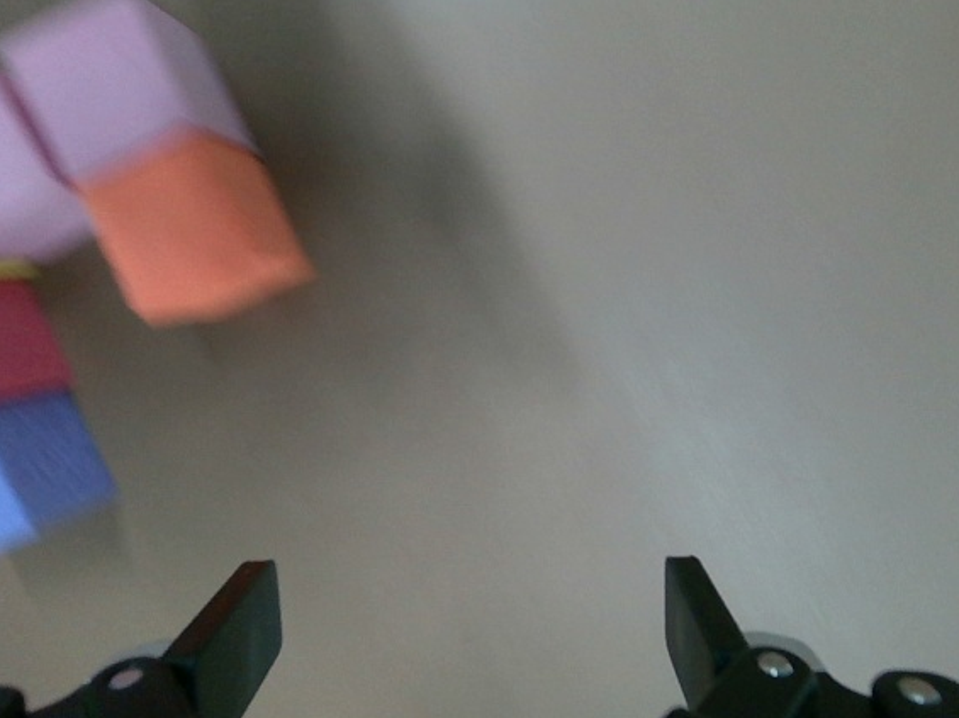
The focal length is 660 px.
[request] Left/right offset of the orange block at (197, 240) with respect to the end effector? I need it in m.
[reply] left: 0.118 metres
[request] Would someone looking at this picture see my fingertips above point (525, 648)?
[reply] yes
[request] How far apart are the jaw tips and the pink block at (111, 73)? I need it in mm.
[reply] 249 millimetres
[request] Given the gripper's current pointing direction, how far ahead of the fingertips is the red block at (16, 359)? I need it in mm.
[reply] 157 millimetres
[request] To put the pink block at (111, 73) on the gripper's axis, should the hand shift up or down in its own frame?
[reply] up
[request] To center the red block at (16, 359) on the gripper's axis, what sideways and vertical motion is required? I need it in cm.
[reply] left: 22.9 centimetres, then up: 2.7 centimetres
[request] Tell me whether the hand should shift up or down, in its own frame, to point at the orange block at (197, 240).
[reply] up
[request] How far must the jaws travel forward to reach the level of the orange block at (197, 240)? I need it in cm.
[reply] 11.4 centimetres
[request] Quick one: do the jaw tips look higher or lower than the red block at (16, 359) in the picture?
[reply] lower
